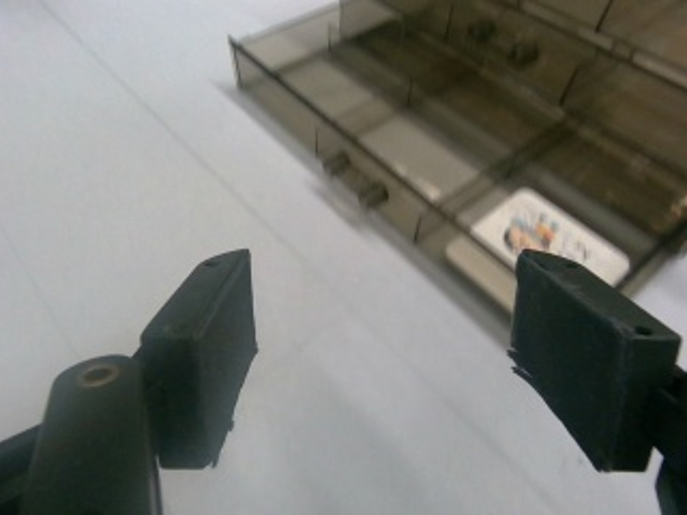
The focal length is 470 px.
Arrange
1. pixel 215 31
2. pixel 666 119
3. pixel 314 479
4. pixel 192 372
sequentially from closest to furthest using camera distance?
pixel 192 372, pixel 314 479, pixel 666 119, pixel 215 31

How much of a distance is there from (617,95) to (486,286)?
9.9 cm

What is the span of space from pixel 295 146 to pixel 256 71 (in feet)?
0.14

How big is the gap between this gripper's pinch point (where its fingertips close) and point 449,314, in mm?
86

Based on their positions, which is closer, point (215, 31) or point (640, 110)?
point (640, 110)

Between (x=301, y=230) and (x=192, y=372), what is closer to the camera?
(x=192, y=372)

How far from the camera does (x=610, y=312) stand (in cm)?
7.3

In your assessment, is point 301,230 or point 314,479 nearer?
point 314,479

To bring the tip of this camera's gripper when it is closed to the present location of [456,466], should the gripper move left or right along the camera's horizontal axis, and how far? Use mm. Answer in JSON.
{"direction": "right", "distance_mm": 29}

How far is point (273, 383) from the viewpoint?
0.17 meters

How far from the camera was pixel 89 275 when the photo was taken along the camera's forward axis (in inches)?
7.63

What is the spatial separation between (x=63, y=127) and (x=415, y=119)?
0.19 m

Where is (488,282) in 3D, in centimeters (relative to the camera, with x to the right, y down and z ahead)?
(5.7, 1.0, 18.4)

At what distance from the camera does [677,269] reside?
0.21 metres

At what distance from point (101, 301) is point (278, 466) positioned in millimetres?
97

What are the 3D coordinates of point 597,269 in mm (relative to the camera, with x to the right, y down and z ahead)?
(107, 5, 195)

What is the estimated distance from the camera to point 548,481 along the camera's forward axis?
0.15m

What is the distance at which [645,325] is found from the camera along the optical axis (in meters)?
0.07

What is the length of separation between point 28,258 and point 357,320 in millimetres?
142

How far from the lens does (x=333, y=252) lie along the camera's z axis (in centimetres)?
20.6

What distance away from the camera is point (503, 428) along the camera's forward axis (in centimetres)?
16.5

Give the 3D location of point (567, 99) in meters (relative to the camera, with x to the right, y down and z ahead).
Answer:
(0.103, -0.072, 0.213)

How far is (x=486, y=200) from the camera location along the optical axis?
0.738ft

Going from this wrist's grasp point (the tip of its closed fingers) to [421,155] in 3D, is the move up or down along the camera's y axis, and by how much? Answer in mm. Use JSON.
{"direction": "up", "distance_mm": 59}

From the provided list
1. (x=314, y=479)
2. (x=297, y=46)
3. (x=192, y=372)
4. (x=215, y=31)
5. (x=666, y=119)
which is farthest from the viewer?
(x=215, y=31)

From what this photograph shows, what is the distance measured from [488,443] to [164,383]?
12.9 centimetres

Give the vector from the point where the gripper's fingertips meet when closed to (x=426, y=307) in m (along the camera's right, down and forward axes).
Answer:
(0.025, 0.014, 0.079)
